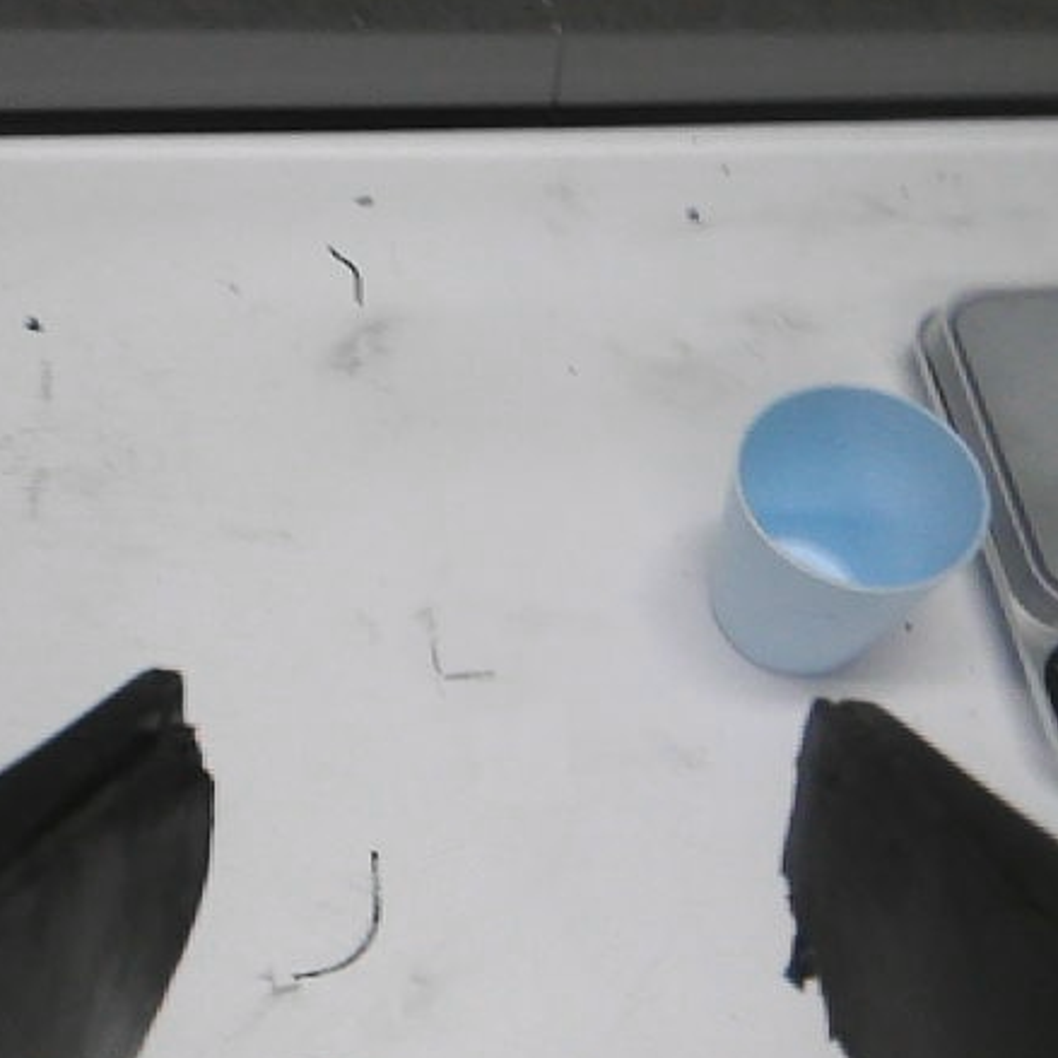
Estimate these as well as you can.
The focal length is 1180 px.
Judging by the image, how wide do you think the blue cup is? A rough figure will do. 10 cm.
